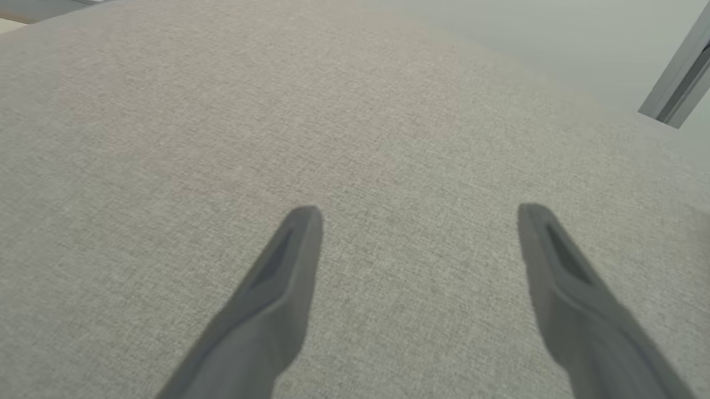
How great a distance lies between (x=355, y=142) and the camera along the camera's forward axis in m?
0.281

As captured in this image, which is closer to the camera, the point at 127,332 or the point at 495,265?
the point at 127,332

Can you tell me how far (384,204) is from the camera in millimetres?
247

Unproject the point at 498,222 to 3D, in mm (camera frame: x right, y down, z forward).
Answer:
(74, 13, 252)

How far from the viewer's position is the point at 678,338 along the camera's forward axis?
0.712 ft

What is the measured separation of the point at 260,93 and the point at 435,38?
0.217m

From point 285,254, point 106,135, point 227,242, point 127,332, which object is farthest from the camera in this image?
point 106,135

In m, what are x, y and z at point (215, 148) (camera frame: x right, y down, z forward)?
(-0.069, -0.026, 0.258)

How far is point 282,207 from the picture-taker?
236mm

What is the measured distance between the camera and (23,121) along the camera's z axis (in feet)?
0.835

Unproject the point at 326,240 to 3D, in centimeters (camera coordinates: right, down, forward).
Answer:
(-1.2, 1.8, 22.6)

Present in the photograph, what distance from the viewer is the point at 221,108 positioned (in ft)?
0.931

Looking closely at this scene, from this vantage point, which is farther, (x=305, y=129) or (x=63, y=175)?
(x=305, y=129)

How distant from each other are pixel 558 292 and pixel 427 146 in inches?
8.65

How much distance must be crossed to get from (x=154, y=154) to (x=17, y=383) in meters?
0.109

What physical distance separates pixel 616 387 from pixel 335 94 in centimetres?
27.2

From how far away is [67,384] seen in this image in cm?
17.4

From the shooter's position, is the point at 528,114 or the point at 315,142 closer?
the point at 315,142

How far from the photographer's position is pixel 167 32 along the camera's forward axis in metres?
0.345

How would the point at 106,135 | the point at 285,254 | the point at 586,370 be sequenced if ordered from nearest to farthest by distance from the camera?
the point at 586,370 → the point at 285,254 → the point at 106,135

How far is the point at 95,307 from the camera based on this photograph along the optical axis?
19.2cm

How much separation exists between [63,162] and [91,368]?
0.104m

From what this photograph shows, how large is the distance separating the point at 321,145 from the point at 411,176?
51 millimetres
